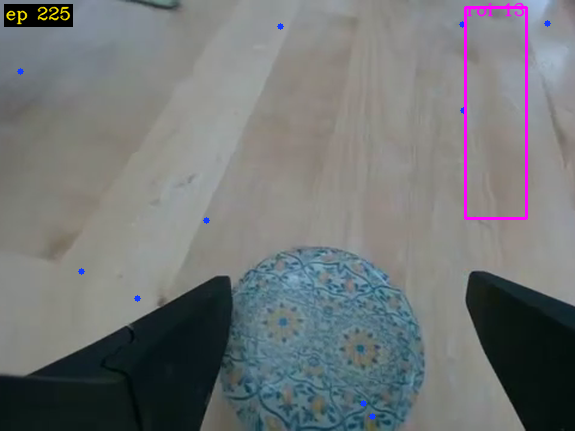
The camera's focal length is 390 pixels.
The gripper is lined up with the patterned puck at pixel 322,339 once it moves 7 millimeters left and 15 millimeters down.
